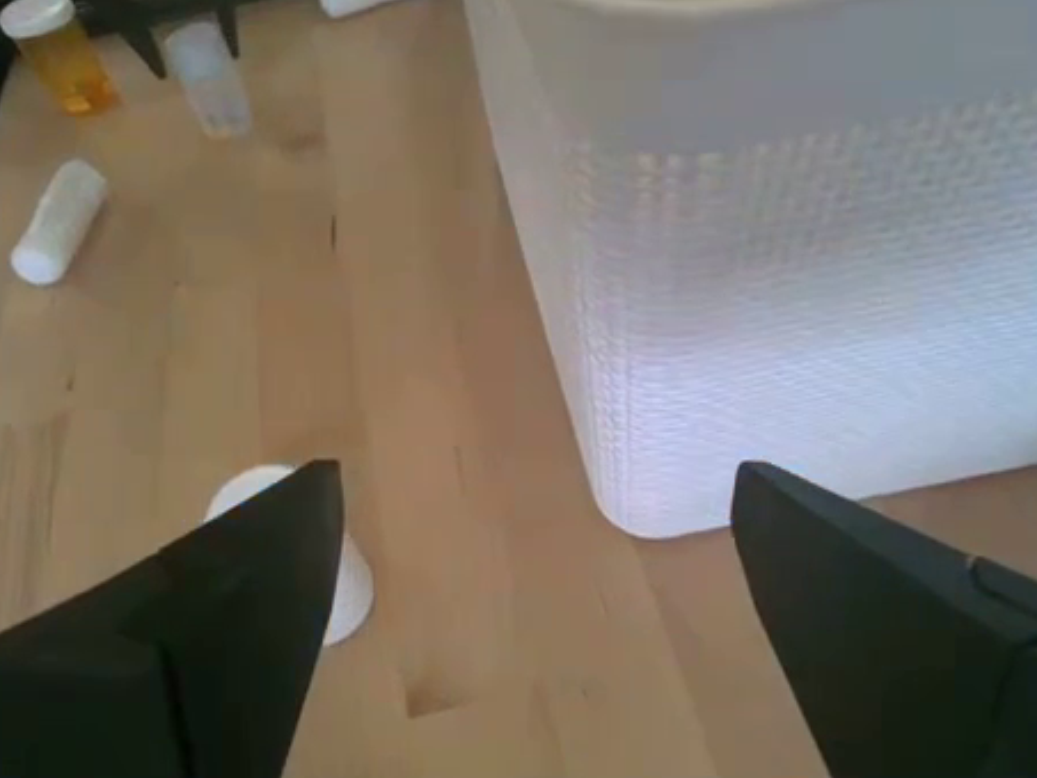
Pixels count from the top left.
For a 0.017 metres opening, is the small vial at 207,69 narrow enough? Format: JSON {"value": false}
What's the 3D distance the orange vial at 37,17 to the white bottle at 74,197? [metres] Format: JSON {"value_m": 0.143}
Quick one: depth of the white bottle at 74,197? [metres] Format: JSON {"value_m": 0.420}
